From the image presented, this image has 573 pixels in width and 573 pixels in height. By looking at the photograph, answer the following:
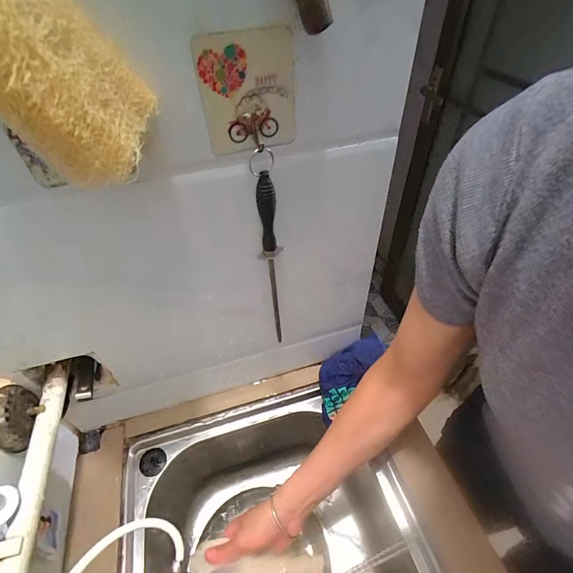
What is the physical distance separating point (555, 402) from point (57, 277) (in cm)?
42.0

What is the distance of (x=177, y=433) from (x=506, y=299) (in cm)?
49.5

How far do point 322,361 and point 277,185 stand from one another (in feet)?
1.166

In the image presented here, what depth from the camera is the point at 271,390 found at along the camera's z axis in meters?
0.565

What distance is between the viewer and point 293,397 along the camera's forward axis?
56.4 cm

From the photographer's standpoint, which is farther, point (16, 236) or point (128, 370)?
point (128, 370)

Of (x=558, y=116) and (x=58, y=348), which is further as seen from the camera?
(x=58, y=348)

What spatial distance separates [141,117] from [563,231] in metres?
0.270

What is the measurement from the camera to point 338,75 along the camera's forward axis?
10.71 inches

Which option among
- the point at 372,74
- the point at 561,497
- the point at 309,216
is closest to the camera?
the point at 561,497

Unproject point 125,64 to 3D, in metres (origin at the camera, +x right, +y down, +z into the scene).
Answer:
(-0.105, -0.144, 0.218)

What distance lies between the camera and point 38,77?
0.166 m

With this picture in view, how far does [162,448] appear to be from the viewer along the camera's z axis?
520 mm

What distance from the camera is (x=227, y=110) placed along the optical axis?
0.270 meters

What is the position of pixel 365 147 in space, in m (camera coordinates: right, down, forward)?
(0.078, -0.137, 0.331)

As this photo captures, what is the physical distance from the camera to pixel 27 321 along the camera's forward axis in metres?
0.355

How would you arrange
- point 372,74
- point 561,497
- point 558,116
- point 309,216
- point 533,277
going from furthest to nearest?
point 309,216 → point 372,74 → point 561,497 → point 533,277 → point 558,116

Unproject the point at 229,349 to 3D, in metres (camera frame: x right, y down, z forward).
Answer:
(-0.084, 0.092, 0.490)

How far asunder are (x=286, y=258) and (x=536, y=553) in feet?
1.668

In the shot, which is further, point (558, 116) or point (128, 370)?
point (128, 370)

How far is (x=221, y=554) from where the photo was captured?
16.98 inches

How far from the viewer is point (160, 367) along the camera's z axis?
47.5cm

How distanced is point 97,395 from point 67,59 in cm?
42.5
